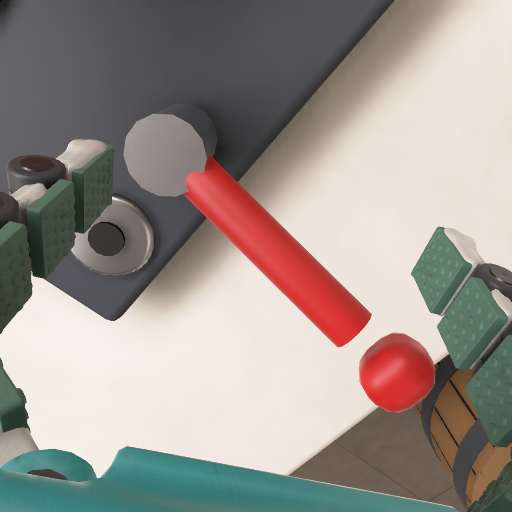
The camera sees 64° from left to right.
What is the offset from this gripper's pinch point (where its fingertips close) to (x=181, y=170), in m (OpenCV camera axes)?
(-0.039, -0.022, 0.030)

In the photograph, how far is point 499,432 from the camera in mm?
99

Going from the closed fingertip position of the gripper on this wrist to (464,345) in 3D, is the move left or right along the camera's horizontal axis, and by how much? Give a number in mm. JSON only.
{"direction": "right", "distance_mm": 54}

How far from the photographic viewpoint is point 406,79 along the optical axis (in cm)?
25.4

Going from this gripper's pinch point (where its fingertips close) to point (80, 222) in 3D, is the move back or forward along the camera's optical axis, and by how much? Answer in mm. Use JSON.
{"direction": "back", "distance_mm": 21}

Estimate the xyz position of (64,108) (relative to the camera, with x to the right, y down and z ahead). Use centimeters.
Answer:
(-10.6, -8.2, 22.6)

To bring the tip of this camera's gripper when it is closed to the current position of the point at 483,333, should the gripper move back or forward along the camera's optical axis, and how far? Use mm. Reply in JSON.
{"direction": "back", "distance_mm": 37}

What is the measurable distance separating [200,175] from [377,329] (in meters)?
0.22

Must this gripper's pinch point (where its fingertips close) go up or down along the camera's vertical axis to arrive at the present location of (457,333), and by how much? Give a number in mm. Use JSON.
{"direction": "down", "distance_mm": 39}

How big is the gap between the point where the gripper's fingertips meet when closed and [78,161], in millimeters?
66

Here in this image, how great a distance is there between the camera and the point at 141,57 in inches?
8.47

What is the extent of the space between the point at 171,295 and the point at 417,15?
24.8cm

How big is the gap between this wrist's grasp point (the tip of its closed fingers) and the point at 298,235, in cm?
15.1

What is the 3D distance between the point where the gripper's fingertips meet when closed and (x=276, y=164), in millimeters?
135

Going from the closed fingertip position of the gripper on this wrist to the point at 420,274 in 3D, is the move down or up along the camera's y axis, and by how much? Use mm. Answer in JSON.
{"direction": "down", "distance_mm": 22}

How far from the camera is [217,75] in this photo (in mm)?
219

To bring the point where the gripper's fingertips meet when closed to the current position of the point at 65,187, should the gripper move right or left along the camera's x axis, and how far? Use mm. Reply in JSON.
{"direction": "left", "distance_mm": 57}

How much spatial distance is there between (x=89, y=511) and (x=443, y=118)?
0.29 m

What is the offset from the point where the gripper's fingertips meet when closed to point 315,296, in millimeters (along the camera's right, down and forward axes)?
(19, 33, 27)

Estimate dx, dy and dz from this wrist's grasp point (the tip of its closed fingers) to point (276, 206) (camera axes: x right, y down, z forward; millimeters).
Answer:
(8, -19, 139)
